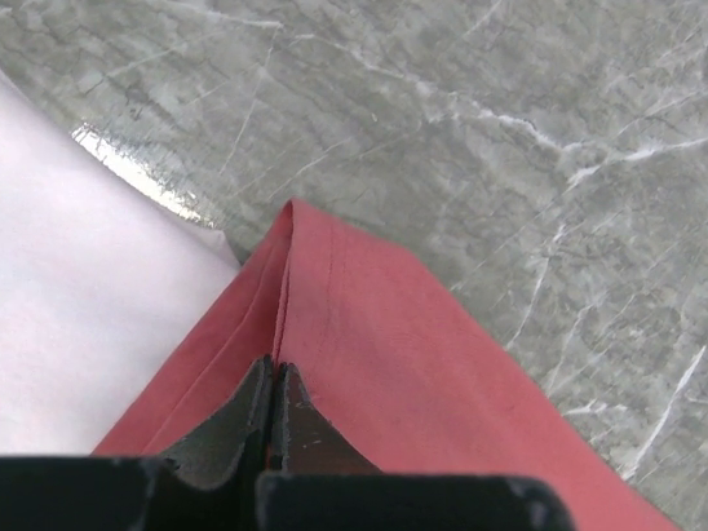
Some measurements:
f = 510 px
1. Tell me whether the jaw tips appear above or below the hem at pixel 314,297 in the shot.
below
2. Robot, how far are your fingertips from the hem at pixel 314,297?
roughly 0.065 metres
